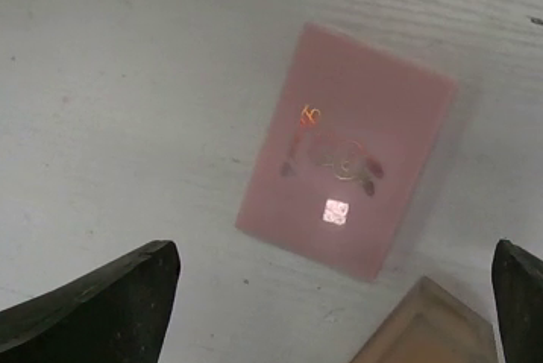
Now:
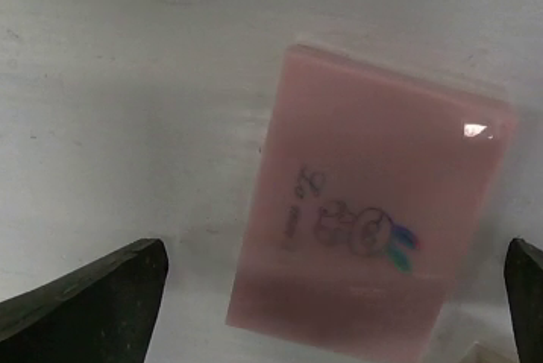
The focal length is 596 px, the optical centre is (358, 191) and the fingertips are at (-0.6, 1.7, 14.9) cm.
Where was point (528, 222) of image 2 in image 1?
[467, 174]
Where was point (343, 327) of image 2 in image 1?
[321, 239]
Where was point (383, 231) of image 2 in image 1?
[358, 161]
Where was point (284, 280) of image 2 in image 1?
[282, 194]
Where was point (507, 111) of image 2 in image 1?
[453, 84]
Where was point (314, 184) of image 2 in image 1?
[313, 119]
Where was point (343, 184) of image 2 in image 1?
[333, 121]
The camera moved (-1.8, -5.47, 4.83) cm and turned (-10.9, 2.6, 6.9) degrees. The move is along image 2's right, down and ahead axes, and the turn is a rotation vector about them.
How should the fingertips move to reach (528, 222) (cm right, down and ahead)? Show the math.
Same point in image 1: (467, 174)
Lens distortion: small
Without the rotation = (467, 174) rotated by (10.9, -2.6, -6.9) degrees = (432, 48)
Parallax in y = 48 - 222 = -174 px
Pixels from centre = 48 - 191 = -143 px
Depth = (focal length * move down - pixels from centre * move ahead) / parallax = (596 * (-5.47) - (-143) * 4.83) / (-174) = (-3260.12 - (-690.69)) / (-174) = -2569.43 / (-174) = 14.8 cm
Right of the camera = (x - centre x) * depth / focal length = (528 - 358) * 14.8 / 596 = 4.2 cm
Down from the camera = (y - centre y) * depth / focal length = (222 - 191) * 14.8 / 596 = 0.8 cm
From the fingertips = (right, down, depth) - fingertips = (4.2, 0.8, 14.8) - (-0.6, 1.7, 14.9) = (4.8, -0.9, -0.1) cm
Would the fingertips close on that exact spot? maybe
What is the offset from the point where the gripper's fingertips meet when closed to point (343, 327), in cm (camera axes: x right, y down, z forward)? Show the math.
Same point in image 1: (321, 239)
Lens distortion: small
Without the rotation = (321, 239) rotated by (10.9, -2.6, -6.9) degrees = (293, 131)
Parallax in y = 131 - 327 = -196 px
Pixels from centre = 131 - 191 = -60 px
Depth = (focal length * move down - pixels from centre * move ahead) / parallax = (596 * (-5.47) - (-60) * 4.83) / (-196) = (-3260.12 - (-289.8)) / (-196) = -2970.32 / (-196) = 15.2 cm
Right of the camera = (x - centre x) * depth / focal length = (343 - 358) * 15.2 / 596 = -0.4 cm
Down from the camera = (y - centre y) * depth / focal length = (327 - 191) * 15.2 / 596 = 3.5 cm
From the fingertips = (right, down, depth) - fingertips = (-0.4, 3.5, 15.2) - (-0.6, 1.7, 14.9) = (0.2, 1.8, 0.3) cm
Would the fingertips close on that exact spot? maybe
